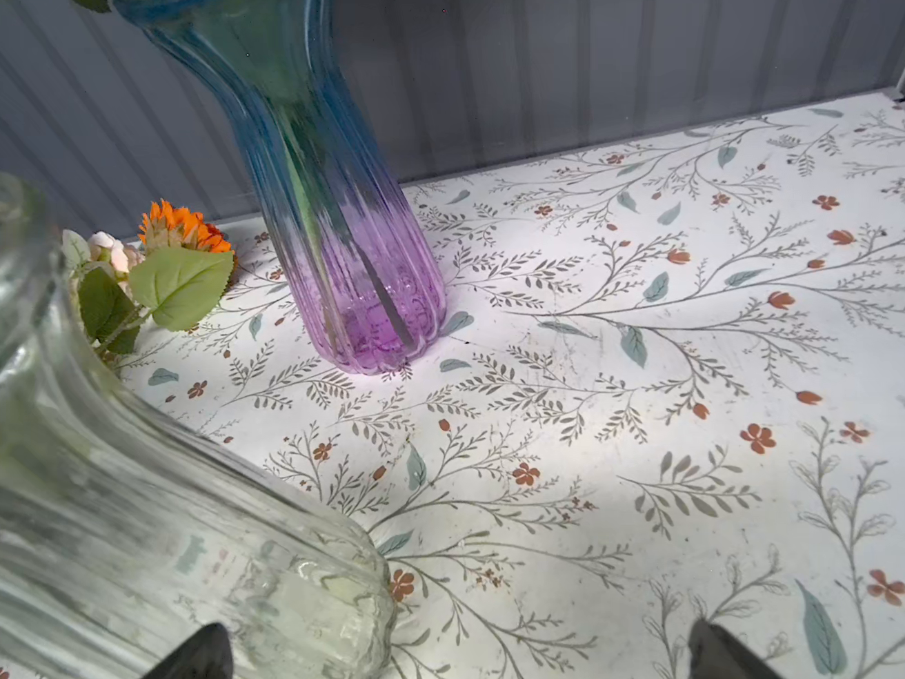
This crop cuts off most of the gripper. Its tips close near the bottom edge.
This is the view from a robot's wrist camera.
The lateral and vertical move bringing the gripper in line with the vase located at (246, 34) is 0.087 meters to the left and 0.122 meters up.
